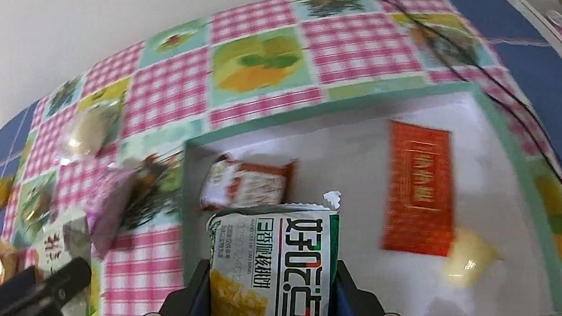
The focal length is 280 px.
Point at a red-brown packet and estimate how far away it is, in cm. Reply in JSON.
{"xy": [249, 182], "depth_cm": 22.1}
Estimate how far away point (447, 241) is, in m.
0.183
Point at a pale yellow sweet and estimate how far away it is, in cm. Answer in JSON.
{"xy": [467, 258], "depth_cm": 15.4}
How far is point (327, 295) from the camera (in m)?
0.098
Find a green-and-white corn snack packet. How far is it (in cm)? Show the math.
Location: (277, 281)
Edges: (210, 281), (335, 280)
Size in pixels = sqrt((335 - 210)^2 + (281 - 280)^2) = 125 px
Actual size ≈ 4.8 cm
Distance = focal length * actual size / size in pixels = 280 * 4.8 / 125 = 10.8 cm
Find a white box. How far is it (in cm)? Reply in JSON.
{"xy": [347, 174], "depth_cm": 23.2}
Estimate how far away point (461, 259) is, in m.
0.158
